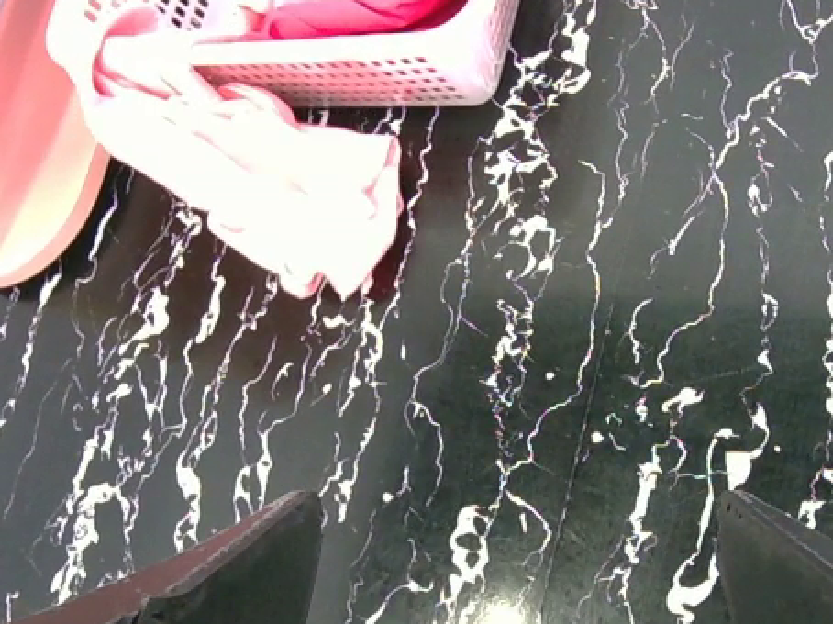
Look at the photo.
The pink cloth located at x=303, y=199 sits 468 millimeters from the camera.
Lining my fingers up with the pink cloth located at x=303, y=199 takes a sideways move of 139 millimeters left.
